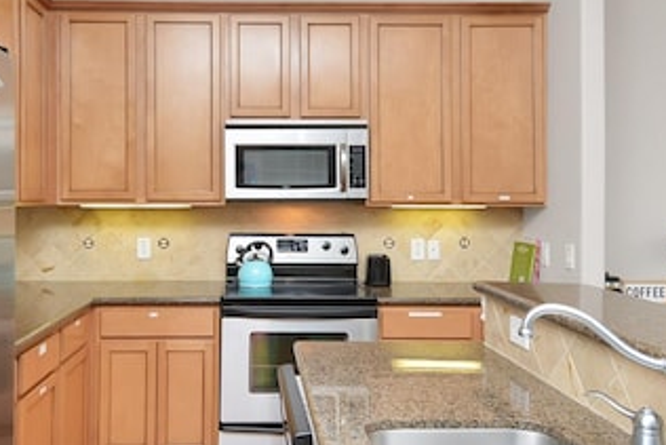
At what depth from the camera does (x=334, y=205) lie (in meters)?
3.69

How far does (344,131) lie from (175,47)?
3.28 feet

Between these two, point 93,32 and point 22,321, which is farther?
point 93,32

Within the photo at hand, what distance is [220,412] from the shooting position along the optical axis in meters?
3.12

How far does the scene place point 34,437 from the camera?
2304mm

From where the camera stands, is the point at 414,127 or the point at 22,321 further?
the point at 414,127

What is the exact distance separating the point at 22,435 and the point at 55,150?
5.09ft

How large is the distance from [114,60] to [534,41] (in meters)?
2.22

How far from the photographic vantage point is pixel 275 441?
3125 mm

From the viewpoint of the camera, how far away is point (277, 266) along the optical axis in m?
3.59

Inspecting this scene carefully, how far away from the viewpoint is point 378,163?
3427mm

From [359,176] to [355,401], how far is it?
6.76ft

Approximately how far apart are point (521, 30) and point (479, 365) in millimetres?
2276

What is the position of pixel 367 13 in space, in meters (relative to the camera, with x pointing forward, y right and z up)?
(3.39, 0.17, 1.11)

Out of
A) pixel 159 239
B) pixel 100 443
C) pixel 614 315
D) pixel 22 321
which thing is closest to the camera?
pixel 614 315

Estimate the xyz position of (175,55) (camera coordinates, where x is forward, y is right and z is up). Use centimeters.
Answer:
(327, -84, 89)

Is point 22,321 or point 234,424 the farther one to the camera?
point 234,424

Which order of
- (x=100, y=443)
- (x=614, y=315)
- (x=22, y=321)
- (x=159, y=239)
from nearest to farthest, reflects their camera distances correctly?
(x=614, y=315)
(x=22, y=321)
(x=100, y=443)
(x=159, y=239)

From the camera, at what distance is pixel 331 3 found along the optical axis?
3.34 meters

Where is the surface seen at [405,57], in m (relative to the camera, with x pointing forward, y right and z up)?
(3.44, 0.37, 0.88)

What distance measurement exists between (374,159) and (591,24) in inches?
46.9

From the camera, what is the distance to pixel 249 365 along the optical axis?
3111 millimetres

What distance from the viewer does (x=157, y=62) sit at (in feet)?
10.7
